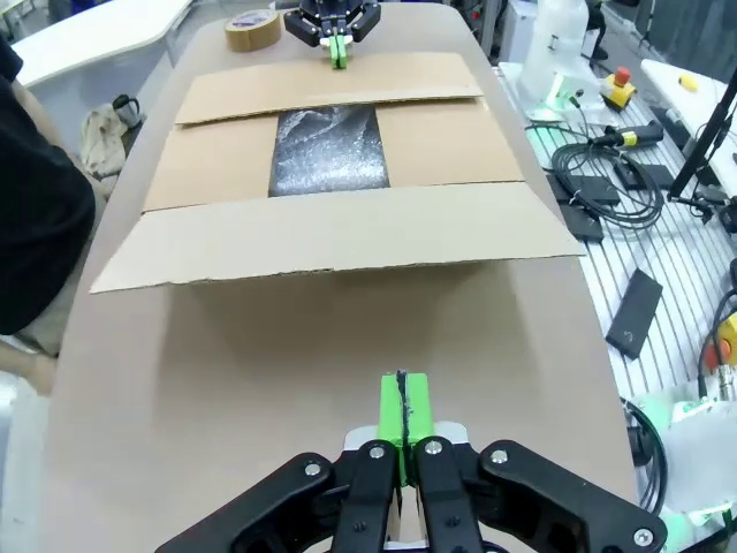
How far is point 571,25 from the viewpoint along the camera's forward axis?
0.649 m

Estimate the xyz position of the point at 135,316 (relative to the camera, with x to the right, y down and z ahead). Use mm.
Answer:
(-252, 39, 408)

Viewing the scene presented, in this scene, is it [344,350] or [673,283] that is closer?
[344,350]

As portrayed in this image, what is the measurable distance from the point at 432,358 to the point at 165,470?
272mm

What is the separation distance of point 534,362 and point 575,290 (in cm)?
10.2

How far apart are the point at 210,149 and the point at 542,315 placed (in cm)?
38.0

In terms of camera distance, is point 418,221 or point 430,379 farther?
point 430,379

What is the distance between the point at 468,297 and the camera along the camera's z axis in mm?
415

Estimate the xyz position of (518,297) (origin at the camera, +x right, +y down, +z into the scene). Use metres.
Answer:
(0.159, 0.017, 0.414)

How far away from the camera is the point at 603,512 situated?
0.235 ft

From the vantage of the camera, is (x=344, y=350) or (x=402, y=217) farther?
(x=344, y=350)

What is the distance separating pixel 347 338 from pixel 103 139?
142.3cm

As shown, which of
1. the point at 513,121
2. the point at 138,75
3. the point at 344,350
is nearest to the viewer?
the point at 344,350

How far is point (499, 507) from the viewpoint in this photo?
0.095m

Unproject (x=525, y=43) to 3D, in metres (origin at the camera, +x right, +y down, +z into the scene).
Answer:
(0.838, -1.246, 1.832)

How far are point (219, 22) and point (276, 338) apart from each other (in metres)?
0.817

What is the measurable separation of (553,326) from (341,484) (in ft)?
1.166

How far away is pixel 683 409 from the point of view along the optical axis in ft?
1.459

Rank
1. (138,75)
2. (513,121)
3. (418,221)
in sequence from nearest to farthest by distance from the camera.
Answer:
(418,221) → (513,121) → (138,75)

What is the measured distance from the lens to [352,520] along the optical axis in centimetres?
8.2

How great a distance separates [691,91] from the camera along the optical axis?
2.639 ft

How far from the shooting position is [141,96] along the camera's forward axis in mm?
2214

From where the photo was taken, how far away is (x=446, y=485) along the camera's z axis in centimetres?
9.0
